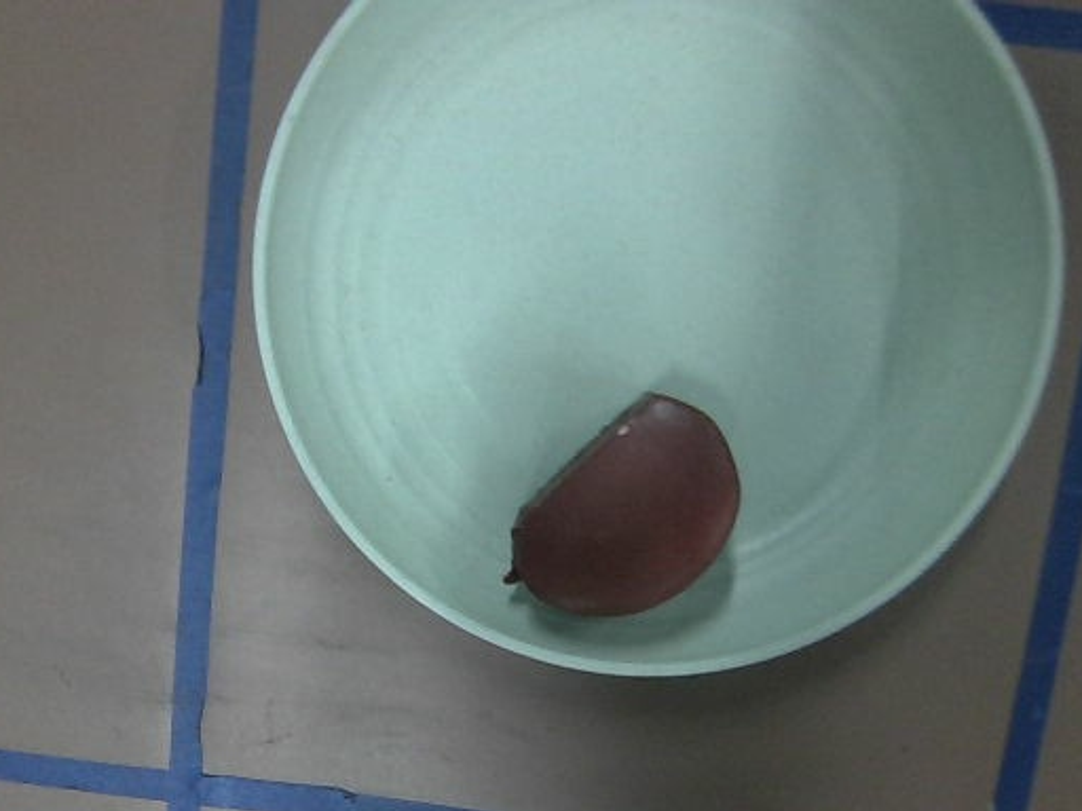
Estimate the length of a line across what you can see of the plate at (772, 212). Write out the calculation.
Real span ≈ 19.5 cm
Edges: (258, 337), (1053, 337)
Span in pixels = 1053 − 258 = 795 px
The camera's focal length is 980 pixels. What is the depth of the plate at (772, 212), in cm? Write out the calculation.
Depth = focal length × real span / span in pixels = 980 × 19.5 / 795 = 24.0 cm
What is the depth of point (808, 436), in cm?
26.6
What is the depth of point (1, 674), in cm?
29.5
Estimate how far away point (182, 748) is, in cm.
29.4
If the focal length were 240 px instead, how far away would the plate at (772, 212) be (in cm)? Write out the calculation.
Depth = focal length × real span / span in pixels = 240 × 19.5 / 795 = 5.9 cm
